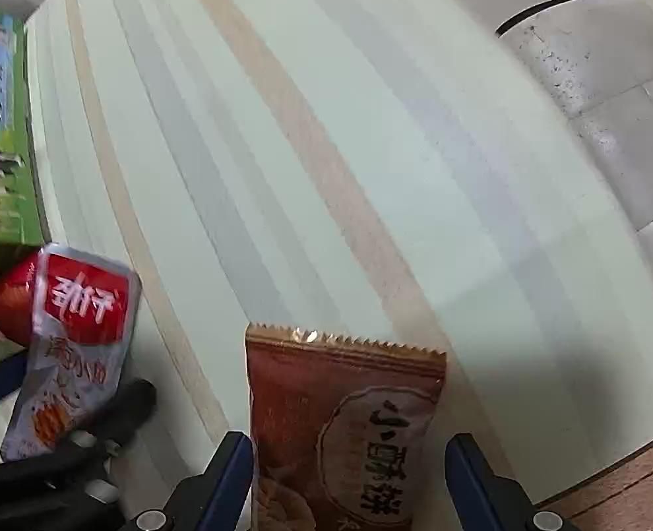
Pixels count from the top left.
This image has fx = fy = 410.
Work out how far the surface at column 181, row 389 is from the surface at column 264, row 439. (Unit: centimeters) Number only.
4.2
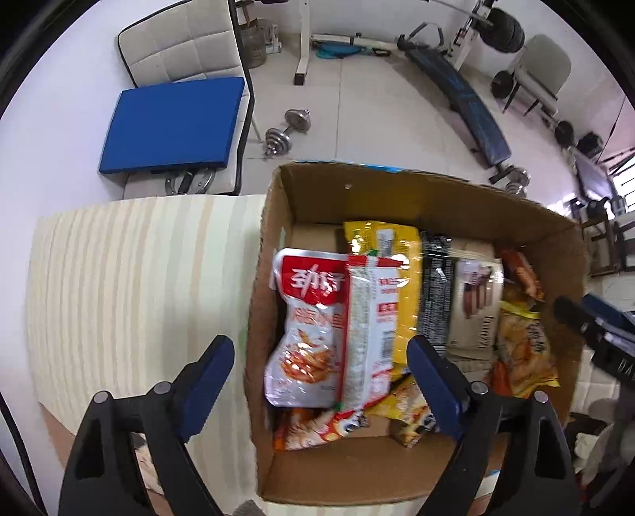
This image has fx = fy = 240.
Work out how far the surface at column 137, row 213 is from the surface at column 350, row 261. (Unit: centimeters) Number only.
30.0
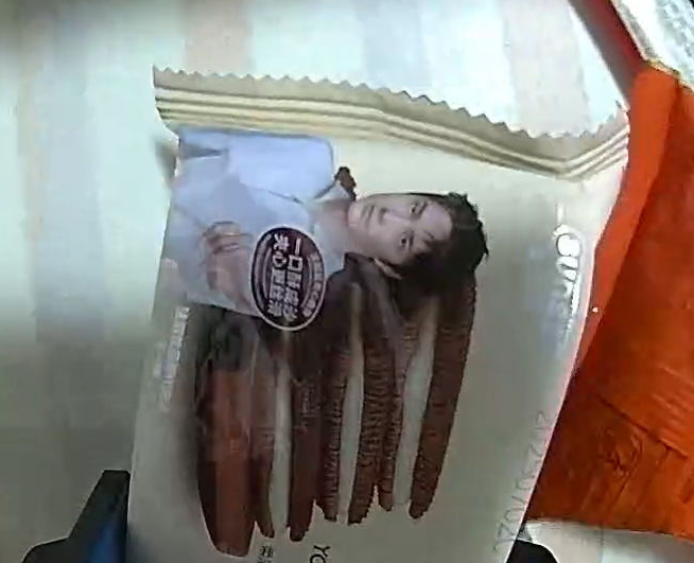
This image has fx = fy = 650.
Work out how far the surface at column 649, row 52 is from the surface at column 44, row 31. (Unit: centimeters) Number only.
13.1
